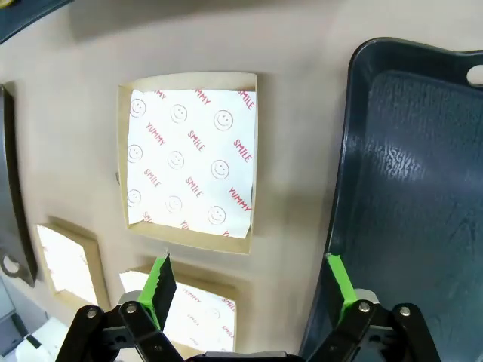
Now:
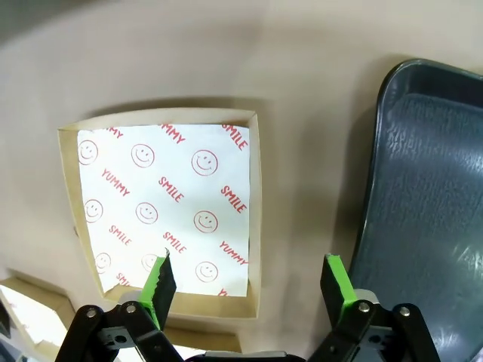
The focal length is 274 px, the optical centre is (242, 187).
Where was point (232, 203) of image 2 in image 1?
[241, 153]
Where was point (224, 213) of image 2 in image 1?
[234, 162]
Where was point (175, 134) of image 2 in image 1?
[204, 97]
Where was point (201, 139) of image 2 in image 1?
[222, 101]
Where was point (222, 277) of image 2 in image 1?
[228, 221]
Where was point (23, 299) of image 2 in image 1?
[57, 238]
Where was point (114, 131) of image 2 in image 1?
[160, 94]
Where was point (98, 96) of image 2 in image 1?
[151, 69]
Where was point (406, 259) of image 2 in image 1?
[393, 224]
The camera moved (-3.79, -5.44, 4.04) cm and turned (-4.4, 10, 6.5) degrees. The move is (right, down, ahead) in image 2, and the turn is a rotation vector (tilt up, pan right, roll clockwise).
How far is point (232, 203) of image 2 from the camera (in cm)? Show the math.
Same point in image 1: (241, 153)
Lens distortion: small
Without the rotation = (241, 153) rotated by (4.4, -10, -6.5) degrees = (187, 134)
Shift in y = 134 - 203 = -69 px
Pixels from centre = 134 - 187 = -53 px
Depth = (focal length * move down - pixels from centre * move ahead) / shift = (274 * (-5.44) - (-53) * 4.04) / (-69) = (-1490.56 - (-214.12)) / (-69) = -1276.44 / (-69) = 18.5 cm
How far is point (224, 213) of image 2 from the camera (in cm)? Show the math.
Same point in image 1: (234, 162)
Lens distortion: small
Without the rotation = (234, 162) rotated by (4.4, -10, -6.5) degrees = (181, 144)
Shift in y = 144 - 213 = -69 px
Pixels from centre = 144 - 187 = -43 px
Depth = (focal length * move down - pixels from centre * move ahead) / shift = (274 * (-5.44) - (-43) * 4.04) / (-69) = (-1490.56 - (-173.72)) / (-69) = -1316.84 / (-69) = 19.1 cm
